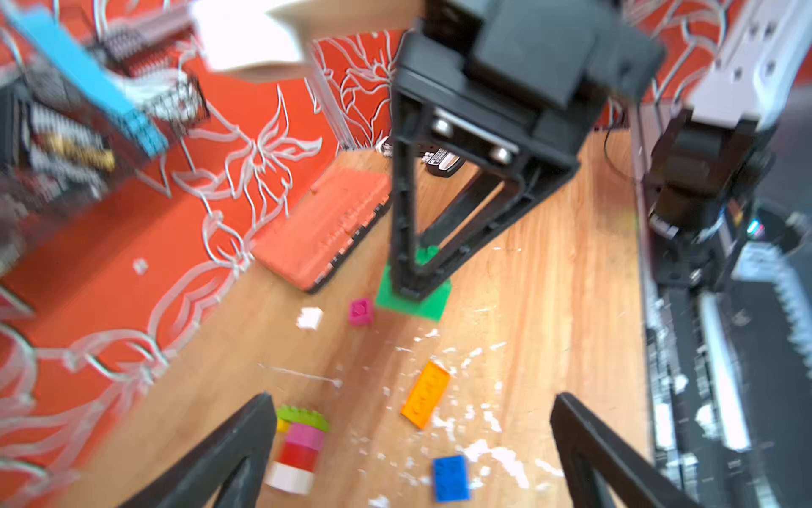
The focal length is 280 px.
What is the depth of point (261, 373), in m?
0.44
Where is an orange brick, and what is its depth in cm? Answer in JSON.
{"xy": [432, 382], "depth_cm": 34.7}
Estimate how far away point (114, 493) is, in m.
0.39
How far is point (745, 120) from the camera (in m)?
0.26
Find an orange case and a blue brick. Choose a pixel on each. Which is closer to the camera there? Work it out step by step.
Orange case: at (300, 246), depth ≈ 51.6 cm
Blue brick: at (449, 468), depth ≈ 28.5 cm
Comparison: 28.5 < 51.6
Closer: blue brick
